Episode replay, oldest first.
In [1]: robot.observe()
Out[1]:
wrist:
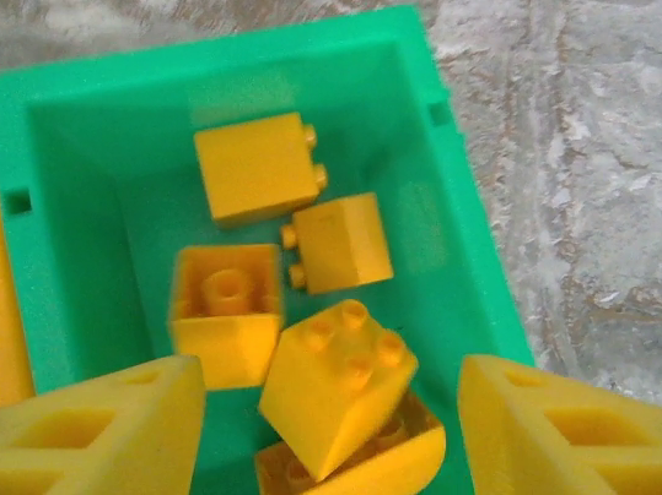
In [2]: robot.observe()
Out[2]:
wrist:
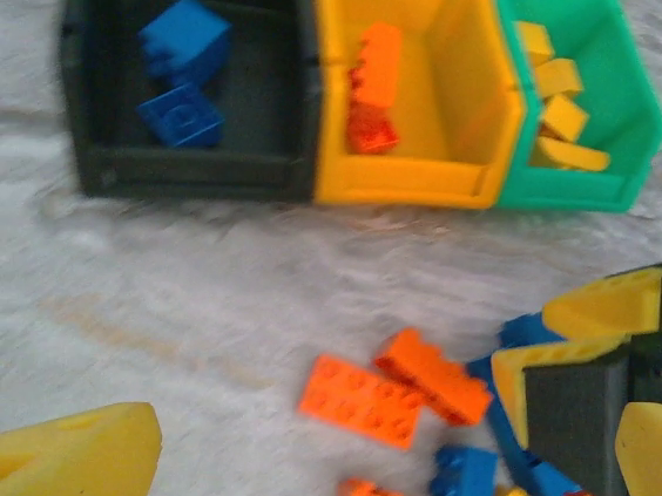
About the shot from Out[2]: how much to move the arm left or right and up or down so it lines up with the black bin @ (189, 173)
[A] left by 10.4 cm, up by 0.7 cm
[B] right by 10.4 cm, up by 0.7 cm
A
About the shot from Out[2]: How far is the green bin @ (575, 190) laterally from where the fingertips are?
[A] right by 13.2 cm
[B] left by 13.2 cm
A
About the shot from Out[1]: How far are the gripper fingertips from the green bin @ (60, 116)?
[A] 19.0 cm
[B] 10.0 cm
B
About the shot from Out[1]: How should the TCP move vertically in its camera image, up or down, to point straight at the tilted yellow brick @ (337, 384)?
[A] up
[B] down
B
